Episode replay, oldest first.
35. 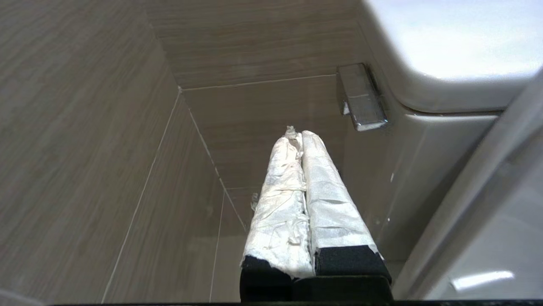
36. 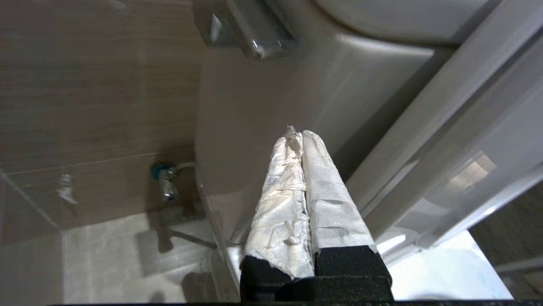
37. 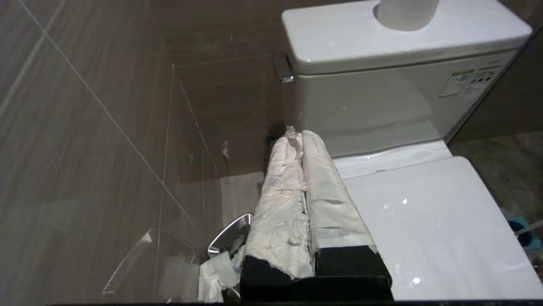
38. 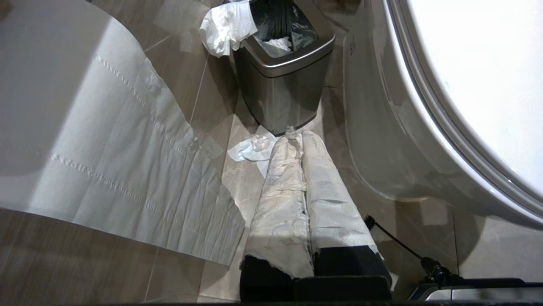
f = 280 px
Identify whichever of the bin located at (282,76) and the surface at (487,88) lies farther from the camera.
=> The bin located at (282,76).
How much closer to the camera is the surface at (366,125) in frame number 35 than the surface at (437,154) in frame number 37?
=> 448 mm.
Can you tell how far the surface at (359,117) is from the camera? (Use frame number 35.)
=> 237 mm.
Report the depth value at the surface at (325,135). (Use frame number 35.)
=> 622 mm.
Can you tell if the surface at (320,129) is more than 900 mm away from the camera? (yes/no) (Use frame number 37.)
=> No.
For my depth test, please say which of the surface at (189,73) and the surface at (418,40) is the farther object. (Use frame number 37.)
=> The surface at (189,73).
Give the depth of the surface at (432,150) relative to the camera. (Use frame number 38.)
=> 331 mm.
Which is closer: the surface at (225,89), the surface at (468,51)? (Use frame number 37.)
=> The surface at (468,51).
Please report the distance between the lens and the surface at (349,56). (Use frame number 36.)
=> 121 mm.
